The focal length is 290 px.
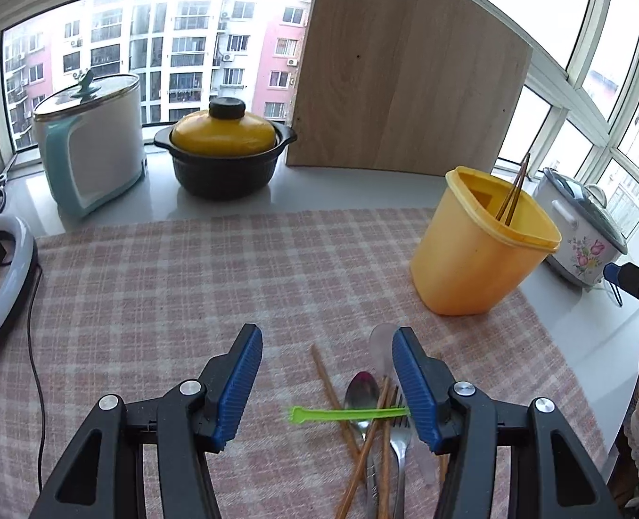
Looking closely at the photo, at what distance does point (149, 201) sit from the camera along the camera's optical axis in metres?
0.34

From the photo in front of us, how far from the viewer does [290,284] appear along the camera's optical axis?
0.999 feet

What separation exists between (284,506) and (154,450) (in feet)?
0.35

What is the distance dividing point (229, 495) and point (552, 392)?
38.7cm

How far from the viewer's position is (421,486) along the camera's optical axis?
18.0 cm

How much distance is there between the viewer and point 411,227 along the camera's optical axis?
42.7cm

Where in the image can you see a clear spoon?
(381, 342)

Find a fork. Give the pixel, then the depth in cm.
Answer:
(399, 437), 21.2 cm

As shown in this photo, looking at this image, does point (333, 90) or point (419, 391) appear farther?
point (333, 90)

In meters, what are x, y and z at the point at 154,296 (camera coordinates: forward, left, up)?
(0.254, 0.164, -0.037)

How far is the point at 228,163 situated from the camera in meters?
0.32

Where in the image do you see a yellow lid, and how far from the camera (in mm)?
(225, 148), 321 mm

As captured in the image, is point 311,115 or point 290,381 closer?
point 290,381

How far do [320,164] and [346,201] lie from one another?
10.7 cm

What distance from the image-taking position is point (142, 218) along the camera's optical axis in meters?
0.32

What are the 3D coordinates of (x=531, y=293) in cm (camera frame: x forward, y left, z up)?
(39.2, -35.6, -5.8)

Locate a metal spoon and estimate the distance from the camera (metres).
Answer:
(362, 392), 0.228 metres

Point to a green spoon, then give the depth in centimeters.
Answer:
(348, 414), 20.5 centimeters

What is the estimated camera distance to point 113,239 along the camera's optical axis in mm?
285

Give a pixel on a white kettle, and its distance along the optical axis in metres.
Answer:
[88,144], 0.240 metres

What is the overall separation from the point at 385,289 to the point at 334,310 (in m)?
0.07

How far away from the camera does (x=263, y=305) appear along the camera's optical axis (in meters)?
0.28

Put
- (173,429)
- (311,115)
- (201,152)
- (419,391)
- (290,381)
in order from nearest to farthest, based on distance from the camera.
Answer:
(173,429)
(419,391)
(290,381)
(201,152)
(311,115)
